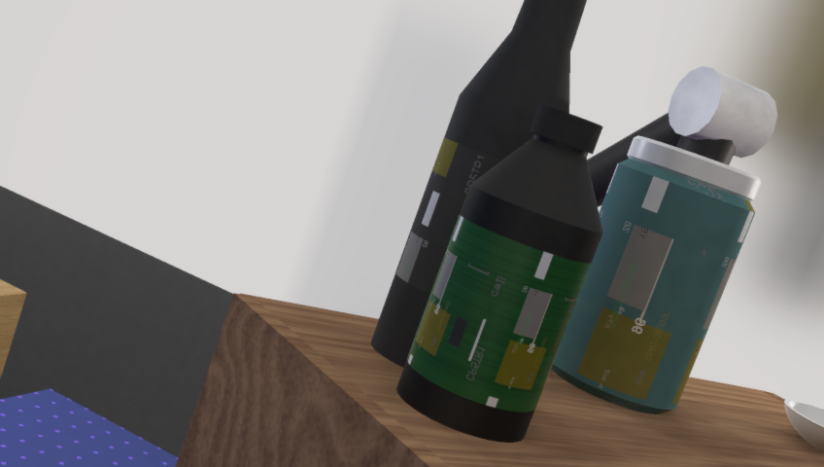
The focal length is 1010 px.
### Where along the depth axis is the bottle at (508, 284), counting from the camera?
Around 43.0 cm.

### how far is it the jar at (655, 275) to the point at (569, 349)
approx 6.9 cm

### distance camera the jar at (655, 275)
57.8 cm, roughly.

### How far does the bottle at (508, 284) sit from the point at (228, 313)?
Roughly 17.4 cm in a straight line.

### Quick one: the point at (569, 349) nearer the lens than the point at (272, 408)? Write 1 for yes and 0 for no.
0

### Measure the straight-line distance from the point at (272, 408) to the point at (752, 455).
That's roughly 29.1 cm.

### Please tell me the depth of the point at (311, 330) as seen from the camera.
Maybe 51.6 cm.

